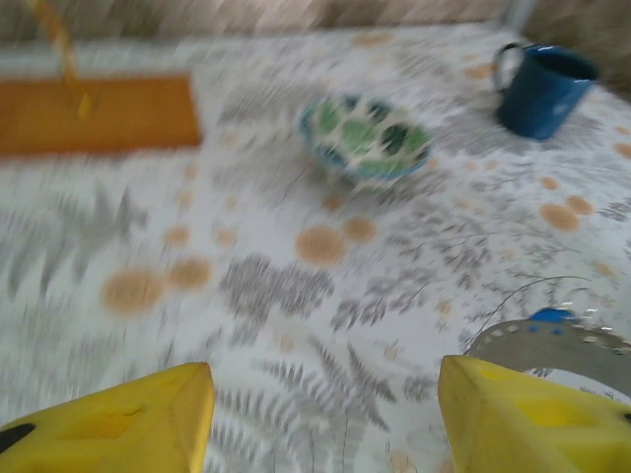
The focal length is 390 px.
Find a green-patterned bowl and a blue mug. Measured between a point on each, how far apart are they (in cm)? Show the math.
Green-patterned bowl: pixel (362, 137), depth: about 40.0 cm
Blue mug: pixel (553, 79), depth: about 42.4 cm
Offset in the image plane: about 22.8 cm
Depth offset = 42.4 - 40.0 = 2.4 cm
Total distance = sqrt(offset in the image plane^2 + depth offset^2) = sqrt(22.8^2 + 2.4^2) = 22.9 cm
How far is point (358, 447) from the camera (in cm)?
22.8
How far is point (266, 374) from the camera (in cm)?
24.8
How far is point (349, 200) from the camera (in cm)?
36.6
